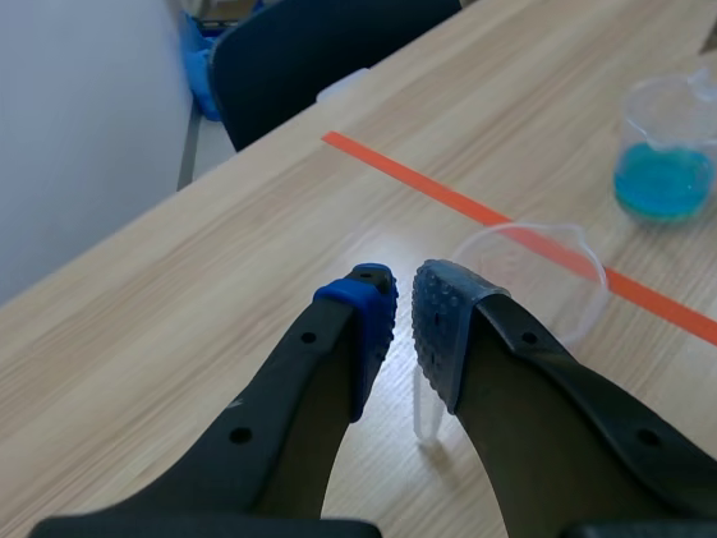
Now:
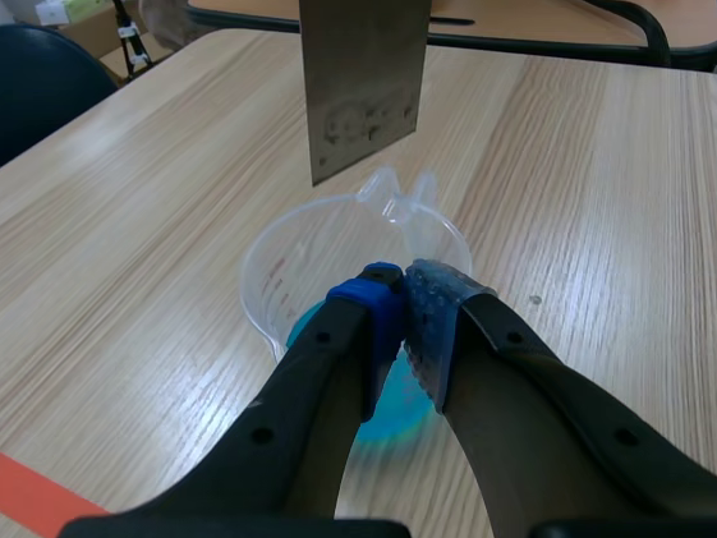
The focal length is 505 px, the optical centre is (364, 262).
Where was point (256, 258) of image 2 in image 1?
[627, 100]
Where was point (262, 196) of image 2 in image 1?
[584, 88]
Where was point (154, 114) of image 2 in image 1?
[498, 26]
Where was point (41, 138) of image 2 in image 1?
[412, 35]
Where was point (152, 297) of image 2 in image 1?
[517, 133]
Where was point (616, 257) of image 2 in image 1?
out of view
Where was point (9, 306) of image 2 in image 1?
[431, 125]
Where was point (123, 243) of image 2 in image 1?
[493, 102]
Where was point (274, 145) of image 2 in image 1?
[591, 57]
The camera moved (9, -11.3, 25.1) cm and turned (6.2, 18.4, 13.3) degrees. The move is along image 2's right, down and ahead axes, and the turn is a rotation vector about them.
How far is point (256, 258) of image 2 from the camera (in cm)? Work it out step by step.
Match in image 1: (627, 100)
Lens distortion: small
Without the rotation = (627, 100) rotated by (-6.2, -18.4, -13.3) degrees = (410, 139)
Disparity in x = 410 − 256 = 154 px
Pixels from centre = 410 − 364 = 46 px
Depth = (focal length × move right − pixels from centre × move ahead) ÷ disparity = (505 × 9 − 46 × 25.1) ÷ 154 = (4545 − 1154.6) ÷ 154 = 3390.4 ÷ 154 = 22.0 cm
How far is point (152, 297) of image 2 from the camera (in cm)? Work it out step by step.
Match in image 1: (517, 133)
Lens distortion: small
Without the rotation = (517, 133) rotated by (-6.2, -18.4, -13.3) degrees = (325, 182)
Disparity in x = 325 − 152 = 173 px
Pixels from centre = 325 − 364 = -39 px
Depth = (focal length × move right − pixels from centre × move ahead) ÷ disparity = (505 × 9 − (-39) × 25.1) ÷ 173 = (4545 − (-978.9)) ÷ 173 = 5523.9 ÷ 173 = 31.9 cm
